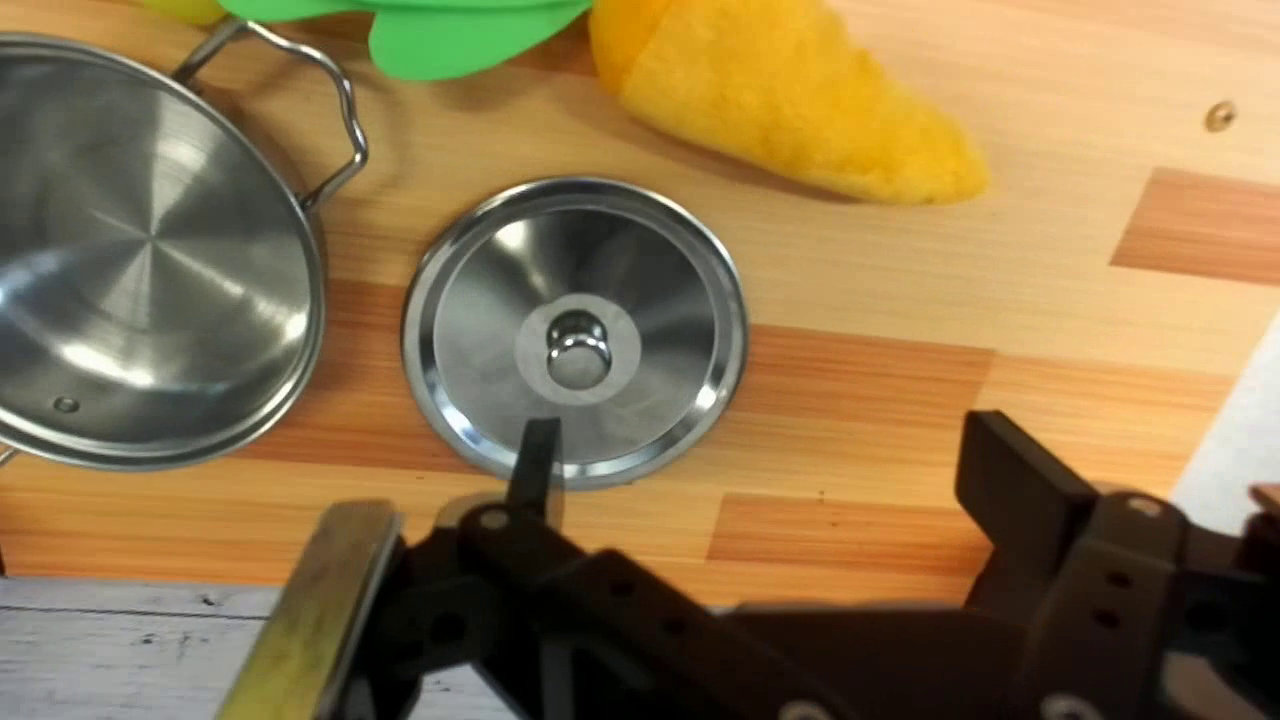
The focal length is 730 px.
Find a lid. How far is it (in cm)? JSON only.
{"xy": [579, 340], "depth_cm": 21.1}
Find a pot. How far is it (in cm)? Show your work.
Position in the image: (151, 249)
Edges: (184, 61), (184, 464)
Span in the image = 464 - 61 = 403 px
Actual span ~ 9.4 cm
Depth = focal length * actual span / span in the image = 730 * 9.4 / 403 = 17.0 cm
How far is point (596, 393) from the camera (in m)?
0.219
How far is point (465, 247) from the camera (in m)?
0.195
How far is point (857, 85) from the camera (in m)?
0.161
